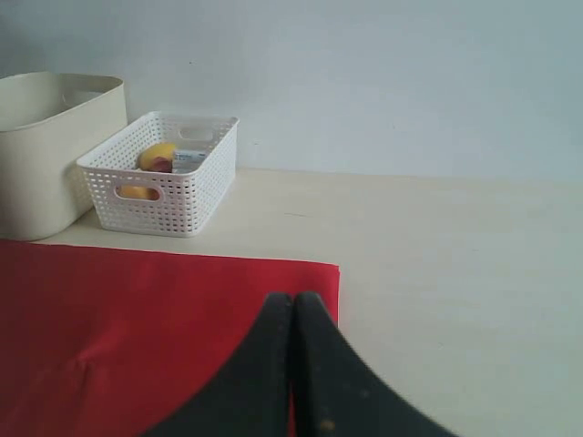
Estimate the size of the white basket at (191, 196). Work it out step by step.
True size ≈ 20.8 cm
Opposite edges: (81, 168), (232, 179)
Apparent size = √((232 - 81)² + (179 - 168)²) = 151 px
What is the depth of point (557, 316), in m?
0.437
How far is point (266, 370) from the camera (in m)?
0.079
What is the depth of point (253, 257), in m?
0.513
